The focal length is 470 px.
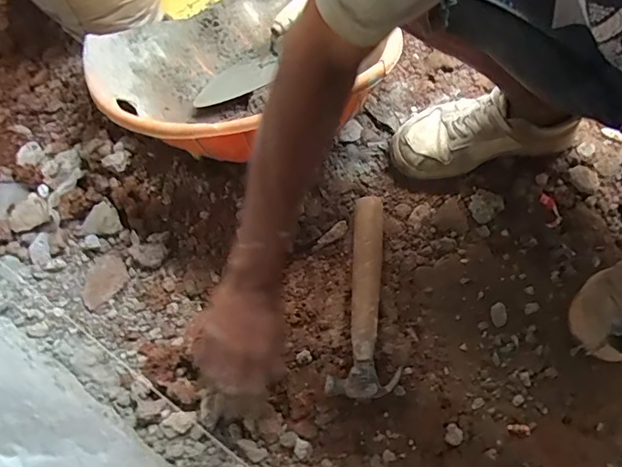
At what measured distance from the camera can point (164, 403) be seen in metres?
0.581

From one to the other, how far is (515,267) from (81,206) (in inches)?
24.48

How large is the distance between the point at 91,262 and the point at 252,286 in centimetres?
32.3

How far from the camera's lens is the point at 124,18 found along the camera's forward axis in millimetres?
754

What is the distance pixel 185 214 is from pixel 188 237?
0.112 ft

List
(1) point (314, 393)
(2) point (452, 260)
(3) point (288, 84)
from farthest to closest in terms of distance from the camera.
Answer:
(2) point (452, 260), (1) point (314, 393), (3) point (288, 84)

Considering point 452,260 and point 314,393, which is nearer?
point 314,393

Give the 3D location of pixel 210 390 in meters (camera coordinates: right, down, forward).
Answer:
(-0.129, 0.202, 0.600)

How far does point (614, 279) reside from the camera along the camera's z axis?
0.584m

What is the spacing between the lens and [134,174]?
2.310ft

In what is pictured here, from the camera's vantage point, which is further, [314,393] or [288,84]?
[314,393]

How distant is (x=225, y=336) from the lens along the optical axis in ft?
1.628

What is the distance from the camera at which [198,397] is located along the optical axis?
0.588 metres

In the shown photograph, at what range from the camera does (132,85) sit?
0.694 m

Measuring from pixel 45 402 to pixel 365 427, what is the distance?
14.02 inches

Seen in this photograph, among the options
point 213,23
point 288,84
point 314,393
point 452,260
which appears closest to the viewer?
point 288,84

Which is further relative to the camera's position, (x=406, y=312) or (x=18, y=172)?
(x=18, y=172)

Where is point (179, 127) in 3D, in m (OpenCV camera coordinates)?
(-0.151, -0.122, 0.536)

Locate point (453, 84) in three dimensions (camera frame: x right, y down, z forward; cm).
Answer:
(23.2, -24.3, 75.9)

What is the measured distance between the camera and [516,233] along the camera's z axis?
2.174 feet

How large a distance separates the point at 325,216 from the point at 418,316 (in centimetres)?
18.9

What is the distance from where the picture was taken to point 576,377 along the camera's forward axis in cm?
59.0

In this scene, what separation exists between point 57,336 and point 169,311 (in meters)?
0.147
